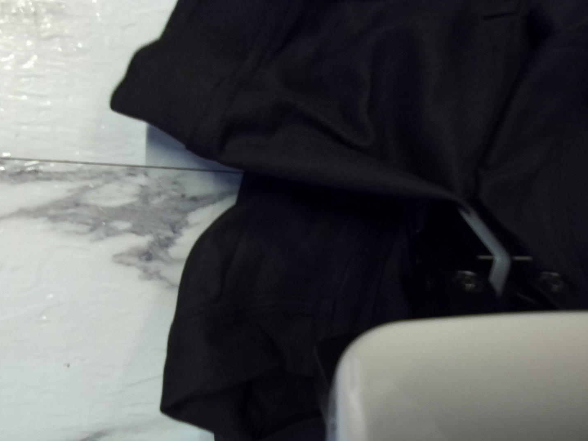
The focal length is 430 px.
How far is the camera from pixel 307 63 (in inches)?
6.90

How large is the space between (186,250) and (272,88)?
3.04 inches

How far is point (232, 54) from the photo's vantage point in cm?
16.8

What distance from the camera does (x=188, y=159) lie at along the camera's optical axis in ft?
0.59

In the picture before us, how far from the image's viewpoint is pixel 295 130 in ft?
0.56

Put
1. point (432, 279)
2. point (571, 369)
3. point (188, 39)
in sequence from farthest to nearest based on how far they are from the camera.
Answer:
point (188, 39) → point (432, 279) → point (571, 369)

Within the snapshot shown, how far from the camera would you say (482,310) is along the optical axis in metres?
0.10

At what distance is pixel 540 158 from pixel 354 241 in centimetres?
10.2

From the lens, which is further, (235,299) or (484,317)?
(235,299)

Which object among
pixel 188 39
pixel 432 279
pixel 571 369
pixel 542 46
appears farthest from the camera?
pixel 542 46

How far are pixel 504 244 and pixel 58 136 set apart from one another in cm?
16.1

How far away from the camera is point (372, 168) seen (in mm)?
159

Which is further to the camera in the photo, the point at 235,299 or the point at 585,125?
the point at 585,125

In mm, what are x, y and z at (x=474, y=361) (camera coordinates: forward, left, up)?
(71, -29, -23)

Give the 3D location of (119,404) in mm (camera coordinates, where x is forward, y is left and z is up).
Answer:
(190, 78, -82)

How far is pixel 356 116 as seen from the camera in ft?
0.58

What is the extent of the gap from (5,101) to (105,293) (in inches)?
3.27

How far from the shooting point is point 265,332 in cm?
18.7

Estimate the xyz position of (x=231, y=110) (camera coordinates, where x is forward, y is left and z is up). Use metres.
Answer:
(0.162, 0.024, 0.041)

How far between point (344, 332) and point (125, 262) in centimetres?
10.3

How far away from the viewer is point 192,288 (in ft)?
0.56

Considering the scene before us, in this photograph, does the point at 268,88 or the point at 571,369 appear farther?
the point at 268,88
